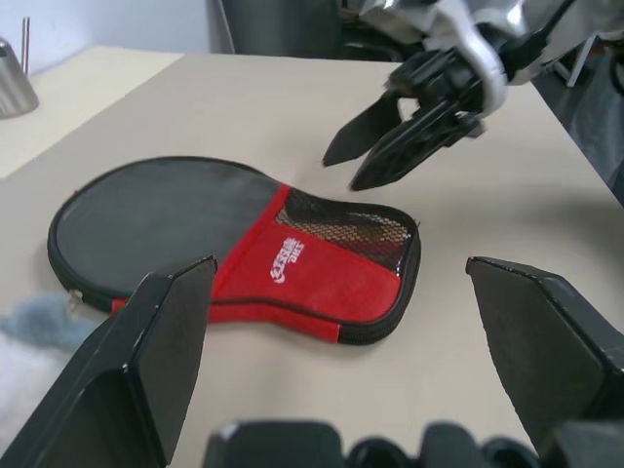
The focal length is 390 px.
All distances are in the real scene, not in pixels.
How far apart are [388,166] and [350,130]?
59 millimetres

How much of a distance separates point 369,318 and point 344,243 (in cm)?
6.8

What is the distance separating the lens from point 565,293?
7.2cm

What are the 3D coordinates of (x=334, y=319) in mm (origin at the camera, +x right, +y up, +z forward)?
(13, -50, 227)

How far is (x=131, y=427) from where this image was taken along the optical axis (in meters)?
0.062

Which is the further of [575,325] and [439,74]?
[439,74]

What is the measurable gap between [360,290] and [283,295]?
4.9 centimetres

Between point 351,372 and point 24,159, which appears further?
point 24,159

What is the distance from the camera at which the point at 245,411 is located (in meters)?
0.202

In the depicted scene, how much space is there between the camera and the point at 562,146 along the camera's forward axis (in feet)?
1.388

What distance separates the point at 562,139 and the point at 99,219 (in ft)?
1.587

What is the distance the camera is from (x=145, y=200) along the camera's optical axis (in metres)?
0.321

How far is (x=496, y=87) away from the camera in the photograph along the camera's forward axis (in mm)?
234

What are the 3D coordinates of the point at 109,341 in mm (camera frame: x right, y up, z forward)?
(-33, -18, 62)

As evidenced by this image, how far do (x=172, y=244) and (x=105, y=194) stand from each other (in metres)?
0.094

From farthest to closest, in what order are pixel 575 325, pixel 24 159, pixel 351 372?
pixel 24 159 → pixel 351 372 → pixel 575 325

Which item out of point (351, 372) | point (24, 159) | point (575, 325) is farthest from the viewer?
point (24, 159)

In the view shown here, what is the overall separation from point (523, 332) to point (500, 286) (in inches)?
0.54

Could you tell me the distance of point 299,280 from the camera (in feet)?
0.822

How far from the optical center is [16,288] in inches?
10.18

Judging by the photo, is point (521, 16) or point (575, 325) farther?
point (521, 16)

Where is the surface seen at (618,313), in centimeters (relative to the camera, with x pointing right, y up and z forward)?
(20.3, -5.3, 25.1)

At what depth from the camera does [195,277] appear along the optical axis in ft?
0.288
